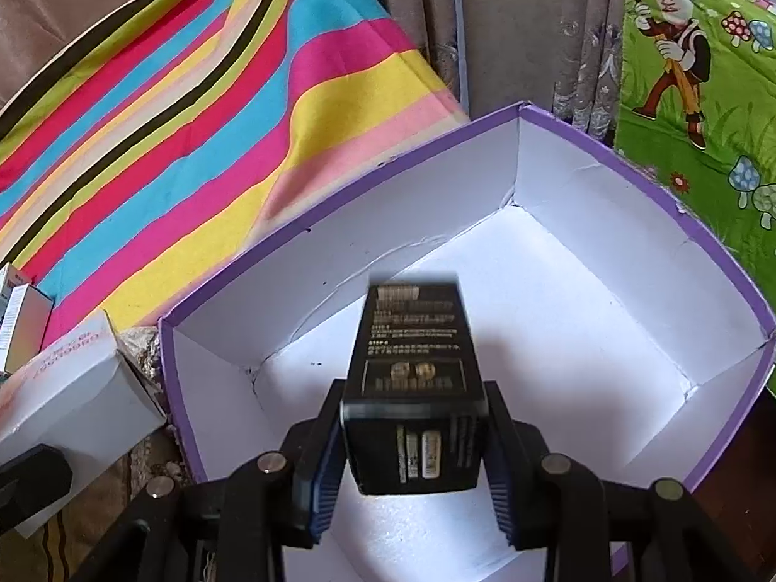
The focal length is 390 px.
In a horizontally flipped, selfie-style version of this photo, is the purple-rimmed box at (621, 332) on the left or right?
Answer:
Left.
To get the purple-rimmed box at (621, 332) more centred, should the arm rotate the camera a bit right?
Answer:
Yes.
